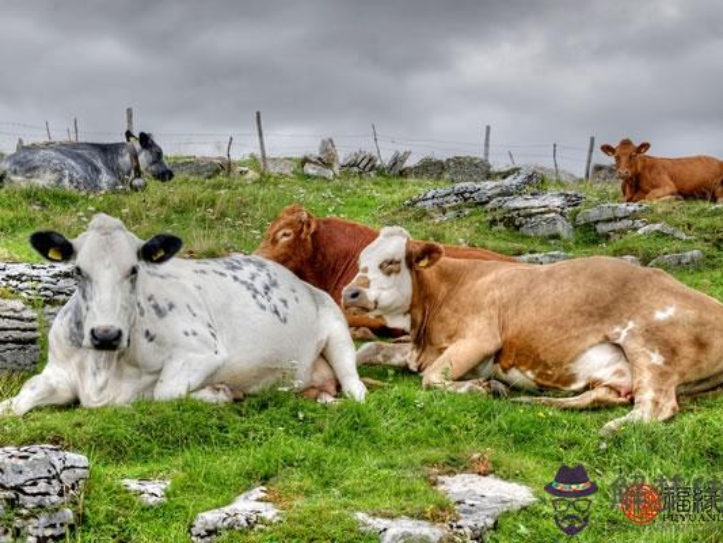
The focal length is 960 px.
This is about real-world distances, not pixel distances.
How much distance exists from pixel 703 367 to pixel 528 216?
13955 millimetres

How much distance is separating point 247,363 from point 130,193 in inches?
649

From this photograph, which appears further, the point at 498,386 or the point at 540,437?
the point at 498,386

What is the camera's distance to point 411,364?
426 inches

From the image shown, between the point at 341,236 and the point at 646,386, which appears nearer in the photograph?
the point at 646,386

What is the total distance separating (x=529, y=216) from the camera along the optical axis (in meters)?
22.9

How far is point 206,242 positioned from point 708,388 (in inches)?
417

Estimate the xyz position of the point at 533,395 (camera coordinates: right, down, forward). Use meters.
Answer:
(1.75, 1.26, 9.73)

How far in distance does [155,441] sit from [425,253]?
172 inches

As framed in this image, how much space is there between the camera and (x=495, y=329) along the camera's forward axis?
32.7ft

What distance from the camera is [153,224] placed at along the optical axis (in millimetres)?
20463

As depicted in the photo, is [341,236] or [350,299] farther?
[341,236]

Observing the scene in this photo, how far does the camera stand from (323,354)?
989 cm

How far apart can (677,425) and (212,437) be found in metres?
3.86

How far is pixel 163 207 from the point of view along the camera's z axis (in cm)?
2190

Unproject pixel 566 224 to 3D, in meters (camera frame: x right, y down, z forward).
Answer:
(4.77, -1.09, 22.27)

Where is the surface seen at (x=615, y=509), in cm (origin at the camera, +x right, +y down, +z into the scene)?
(170, 159, 640)

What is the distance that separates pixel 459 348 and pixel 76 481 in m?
4.74

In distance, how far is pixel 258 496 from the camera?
248 inches

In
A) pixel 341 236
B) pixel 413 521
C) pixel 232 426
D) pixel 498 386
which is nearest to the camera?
pixel 413 521

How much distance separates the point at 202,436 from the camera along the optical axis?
7518 millimetres

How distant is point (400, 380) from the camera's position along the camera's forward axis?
10.4m

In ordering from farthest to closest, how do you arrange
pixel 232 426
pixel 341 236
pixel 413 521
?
pixel 341 236 → pixel 232 426 → pixel 413 521
